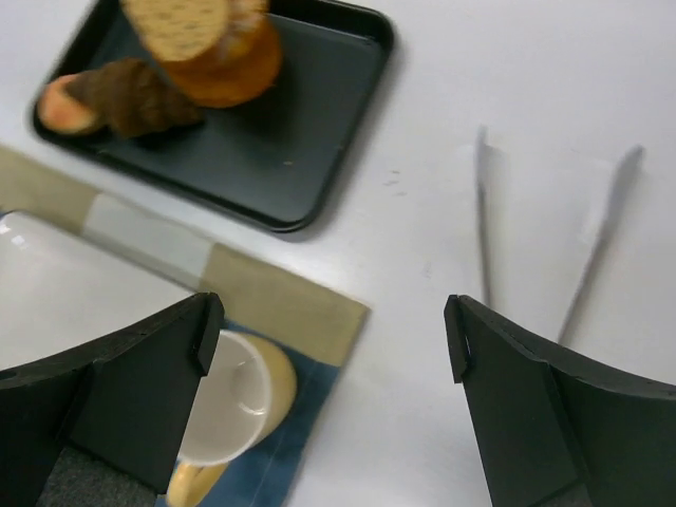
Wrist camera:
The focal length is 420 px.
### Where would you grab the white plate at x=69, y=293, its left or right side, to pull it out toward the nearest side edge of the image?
Left

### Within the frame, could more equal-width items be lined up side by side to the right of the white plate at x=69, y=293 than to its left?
Yes

